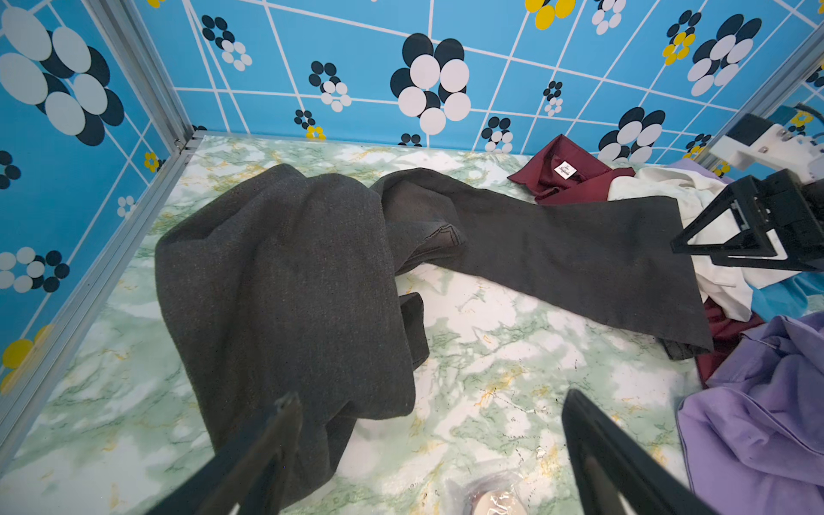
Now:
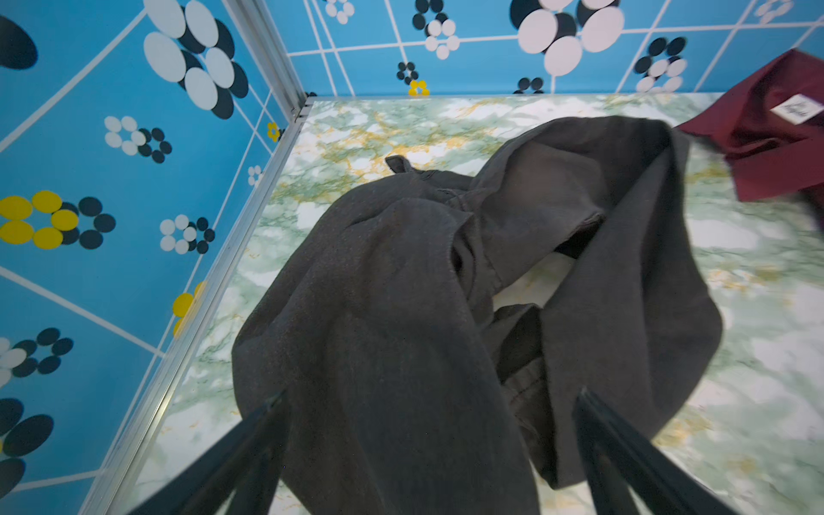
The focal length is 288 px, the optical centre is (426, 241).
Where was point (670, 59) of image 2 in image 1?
[502, 131]
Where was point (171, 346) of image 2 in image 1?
[2, 402]
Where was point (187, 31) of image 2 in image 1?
[53, 55]
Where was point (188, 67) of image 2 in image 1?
[51, 91]
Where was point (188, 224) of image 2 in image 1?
[34, 258]
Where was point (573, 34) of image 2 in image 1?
[438, 106]
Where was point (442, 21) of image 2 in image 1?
[335, 82]
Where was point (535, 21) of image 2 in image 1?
[410, 93]
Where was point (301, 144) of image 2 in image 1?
[188, 176]
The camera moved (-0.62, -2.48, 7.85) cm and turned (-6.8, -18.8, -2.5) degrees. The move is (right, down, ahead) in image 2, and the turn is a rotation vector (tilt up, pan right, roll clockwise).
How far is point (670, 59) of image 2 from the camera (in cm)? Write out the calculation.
Same point in image 1: (502, 131)
Lens distortion: small, but non-square pixels can throw off triangulation
Depth ≈ 44.7 cm
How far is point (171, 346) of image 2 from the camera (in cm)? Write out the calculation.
Same point in image 1: (2, 402)
Lens distortion: small, but non-square pixels can throw off triangulation
Depth ≈ 34.3 cm
